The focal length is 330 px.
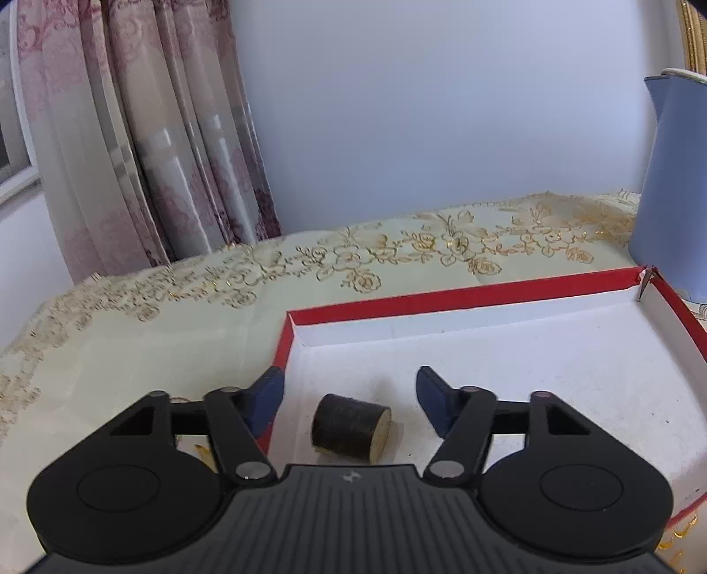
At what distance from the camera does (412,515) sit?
0.156ft

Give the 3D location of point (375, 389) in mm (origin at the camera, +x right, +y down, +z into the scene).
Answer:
(16, 62, 206)

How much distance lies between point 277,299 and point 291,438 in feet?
0.48

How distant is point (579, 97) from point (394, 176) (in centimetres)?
61.8

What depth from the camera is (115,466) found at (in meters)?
0.05

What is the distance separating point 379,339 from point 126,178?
64.1 cm

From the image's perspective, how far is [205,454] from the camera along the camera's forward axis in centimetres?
17.6

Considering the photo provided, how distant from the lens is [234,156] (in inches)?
33.13

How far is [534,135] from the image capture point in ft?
2.41

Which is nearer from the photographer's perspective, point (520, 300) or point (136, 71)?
point (520, 300)

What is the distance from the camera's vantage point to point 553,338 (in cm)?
20.9

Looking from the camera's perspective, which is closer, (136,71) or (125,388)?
(125,388)

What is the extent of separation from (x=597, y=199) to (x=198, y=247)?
0.80 m

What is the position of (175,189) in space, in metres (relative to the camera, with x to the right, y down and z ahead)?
(-0.383, -0.226, 0.621)

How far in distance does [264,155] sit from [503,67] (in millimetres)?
801

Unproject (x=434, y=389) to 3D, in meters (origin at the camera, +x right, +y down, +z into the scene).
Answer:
(0.031, 0.036, 0.118)

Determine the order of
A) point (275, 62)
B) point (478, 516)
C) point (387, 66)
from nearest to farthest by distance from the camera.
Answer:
point (478, 516) < point (387, 66) < point (275, 62)

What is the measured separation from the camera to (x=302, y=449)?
0.588ft

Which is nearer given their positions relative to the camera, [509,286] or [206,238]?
[509,286]

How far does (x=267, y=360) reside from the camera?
0.798ft

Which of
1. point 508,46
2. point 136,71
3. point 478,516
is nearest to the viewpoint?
point 478,516

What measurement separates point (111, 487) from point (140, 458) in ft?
0.04

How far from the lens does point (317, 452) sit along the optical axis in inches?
6.93
